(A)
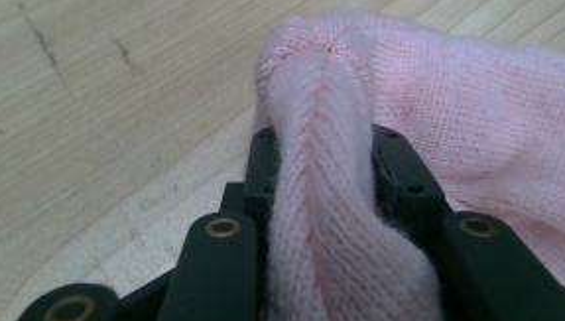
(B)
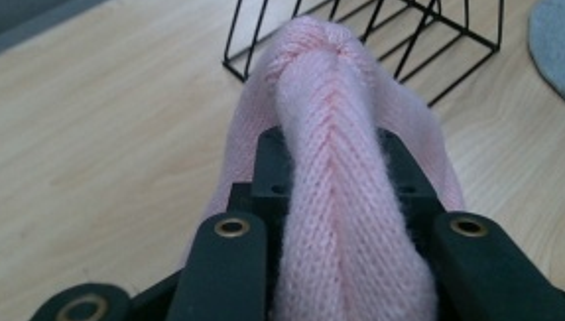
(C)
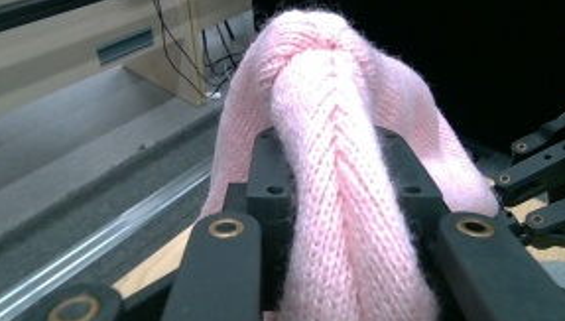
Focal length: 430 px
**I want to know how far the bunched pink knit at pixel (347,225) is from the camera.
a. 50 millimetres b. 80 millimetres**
b

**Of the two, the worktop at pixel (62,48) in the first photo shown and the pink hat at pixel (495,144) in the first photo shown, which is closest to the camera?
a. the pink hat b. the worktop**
a

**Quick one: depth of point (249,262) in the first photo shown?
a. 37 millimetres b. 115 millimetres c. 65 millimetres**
c

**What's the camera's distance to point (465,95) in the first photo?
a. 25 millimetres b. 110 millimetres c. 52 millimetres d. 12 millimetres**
b

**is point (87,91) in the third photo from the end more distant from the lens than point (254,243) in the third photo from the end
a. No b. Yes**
b

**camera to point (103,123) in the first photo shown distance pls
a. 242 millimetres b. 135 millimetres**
b

